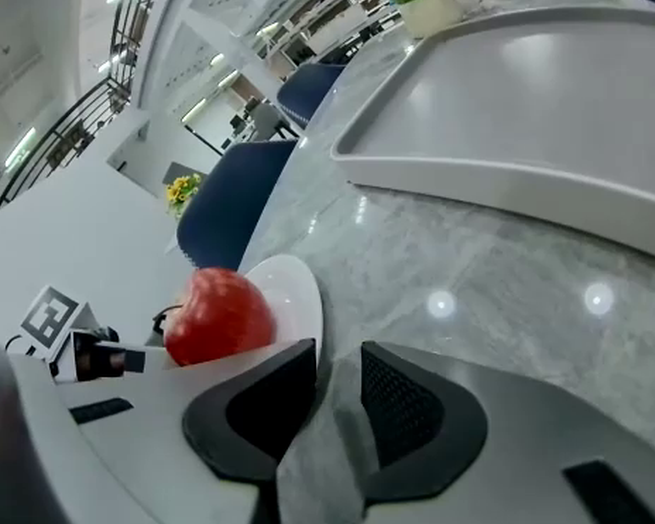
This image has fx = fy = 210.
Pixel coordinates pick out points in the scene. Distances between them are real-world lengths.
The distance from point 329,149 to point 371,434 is 29.5 cm.
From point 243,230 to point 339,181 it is 26.2 cm.
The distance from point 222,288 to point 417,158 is 14.4 cm.
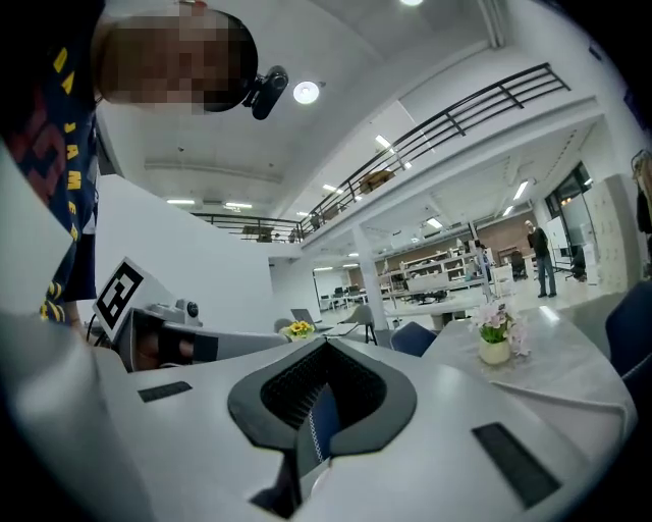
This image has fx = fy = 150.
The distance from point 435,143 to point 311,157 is 339.0 cm.
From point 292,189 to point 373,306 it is 480.0 cm.
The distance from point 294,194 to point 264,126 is 244.1 cm.
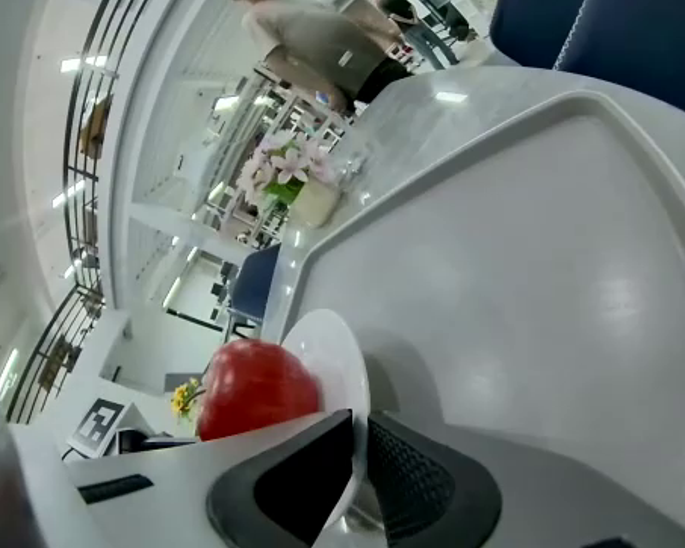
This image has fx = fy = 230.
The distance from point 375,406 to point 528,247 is 14.5 cm.
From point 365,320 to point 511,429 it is 14.4 cm.
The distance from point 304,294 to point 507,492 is 32.2 cm.
